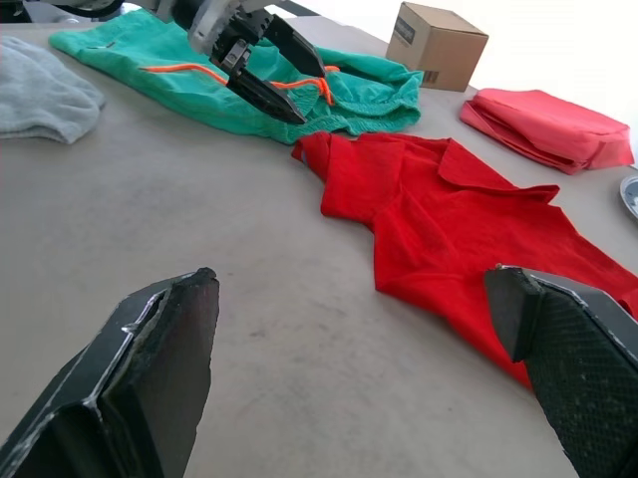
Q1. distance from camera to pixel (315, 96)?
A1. The depth is 42.7 centimetres.

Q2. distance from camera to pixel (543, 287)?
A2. The depth is 8.0 centimetres.

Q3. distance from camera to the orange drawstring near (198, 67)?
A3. The depth is 43.4 centimetres.

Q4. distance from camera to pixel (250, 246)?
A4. The depth is 29.1 centimetres.

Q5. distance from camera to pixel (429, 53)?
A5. The depth is 59.8 centimetres.

